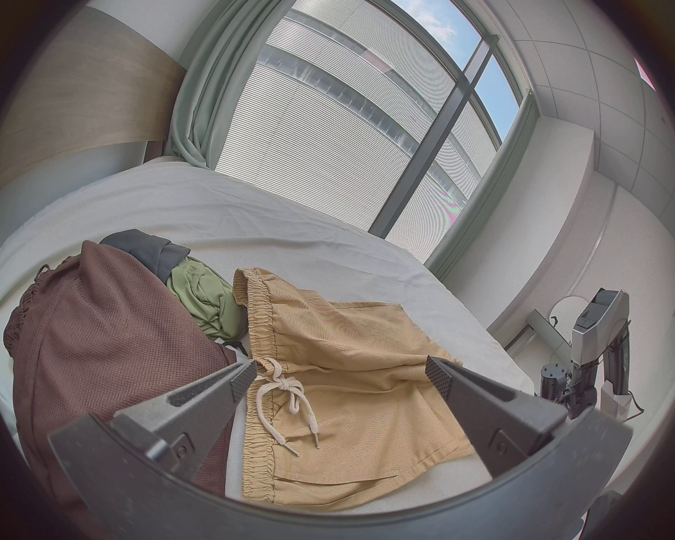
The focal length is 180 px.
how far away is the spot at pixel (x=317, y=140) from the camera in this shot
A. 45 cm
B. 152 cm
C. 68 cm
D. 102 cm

D.

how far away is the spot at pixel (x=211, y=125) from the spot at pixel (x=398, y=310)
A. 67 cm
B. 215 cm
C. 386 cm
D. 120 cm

D.

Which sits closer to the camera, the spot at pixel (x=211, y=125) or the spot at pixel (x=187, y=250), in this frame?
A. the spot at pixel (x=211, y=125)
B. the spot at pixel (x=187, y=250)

B.

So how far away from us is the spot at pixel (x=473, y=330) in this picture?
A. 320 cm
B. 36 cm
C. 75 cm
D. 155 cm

C.

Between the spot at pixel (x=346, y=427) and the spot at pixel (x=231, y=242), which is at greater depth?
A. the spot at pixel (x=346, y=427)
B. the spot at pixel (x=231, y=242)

B.

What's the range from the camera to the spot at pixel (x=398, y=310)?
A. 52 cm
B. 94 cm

A.

